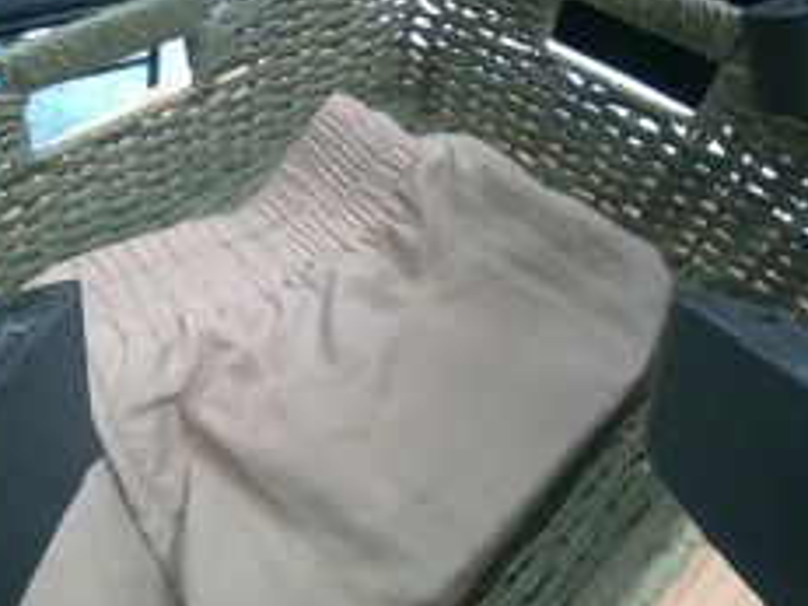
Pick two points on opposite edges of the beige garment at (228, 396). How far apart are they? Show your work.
True span ≈ 18.1 cm
Edges: (64, 265), (466, 586)
Span in the image = sqrt((466 - 64)^2 + (586 - 265)^2) = 514 px
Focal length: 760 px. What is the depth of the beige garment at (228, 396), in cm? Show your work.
Depth = focal length * true span / span in the image = 760 * 18.1 / 514 = 26.8 cm
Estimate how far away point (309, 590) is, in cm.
23.8
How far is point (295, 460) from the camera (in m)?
0.25
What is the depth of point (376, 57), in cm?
41.6
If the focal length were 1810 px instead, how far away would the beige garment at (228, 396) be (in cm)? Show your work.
Depth = focal length * true span / span in the image = 1810 * 18.1 / 514 = 63.7 cm
